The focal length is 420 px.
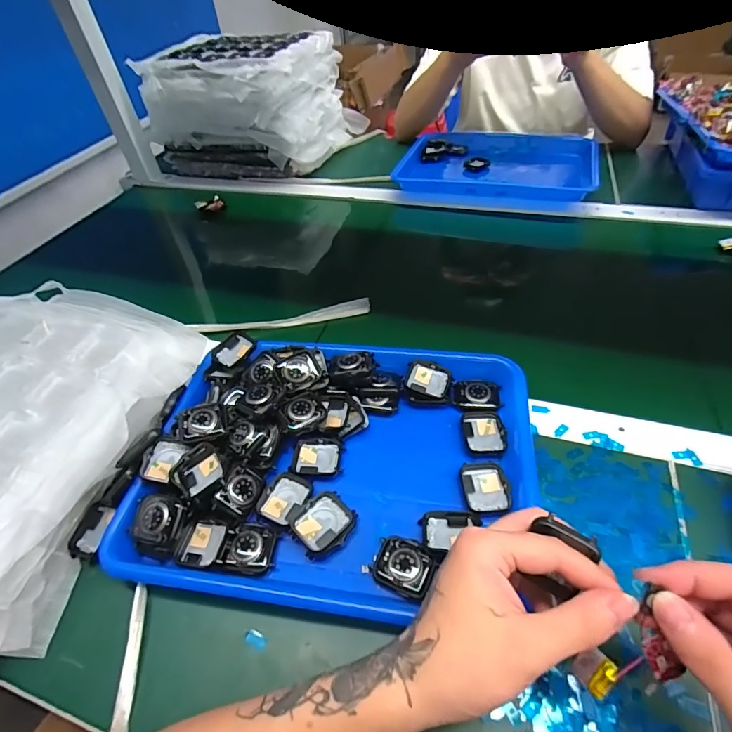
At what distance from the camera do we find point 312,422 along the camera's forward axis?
0.389 metres

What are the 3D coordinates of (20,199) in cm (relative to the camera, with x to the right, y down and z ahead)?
(-98.0, -47.1, 119.7)

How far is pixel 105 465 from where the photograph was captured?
339mm

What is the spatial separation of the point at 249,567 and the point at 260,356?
199 millimetres

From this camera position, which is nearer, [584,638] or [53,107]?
[584,638]

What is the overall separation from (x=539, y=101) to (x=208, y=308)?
88.3cm

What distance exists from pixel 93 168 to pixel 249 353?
1.353m

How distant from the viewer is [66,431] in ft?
1.114

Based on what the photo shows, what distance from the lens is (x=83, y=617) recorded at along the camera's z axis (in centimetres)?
31.9

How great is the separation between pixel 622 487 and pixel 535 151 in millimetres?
680

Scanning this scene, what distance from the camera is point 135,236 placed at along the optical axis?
88.3cm

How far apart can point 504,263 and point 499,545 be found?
2.752 feet

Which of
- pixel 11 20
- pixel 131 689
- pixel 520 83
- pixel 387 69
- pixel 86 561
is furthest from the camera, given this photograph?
pixel 387 69

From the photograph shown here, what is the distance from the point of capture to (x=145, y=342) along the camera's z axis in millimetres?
409

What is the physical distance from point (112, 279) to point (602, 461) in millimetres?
930

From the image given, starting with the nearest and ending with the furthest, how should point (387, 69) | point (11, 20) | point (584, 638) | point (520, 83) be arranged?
point (584, 638), point (520, 83), point (11, 20), point (387, 69)

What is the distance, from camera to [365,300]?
0.535 meters

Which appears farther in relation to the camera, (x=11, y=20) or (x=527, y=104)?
(x=11, y=20)

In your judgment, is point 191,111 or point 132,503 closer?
point 132,503

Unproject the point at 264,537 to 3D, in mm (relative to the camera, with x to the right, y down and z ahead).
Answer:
(-81, 136, 336)

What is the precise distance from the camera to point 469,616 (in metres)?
0.210

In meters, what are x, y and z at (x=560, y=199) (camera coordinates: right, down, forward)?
(0.307, -0.262, 0.665)

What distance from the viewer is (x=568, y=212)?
2.207ft
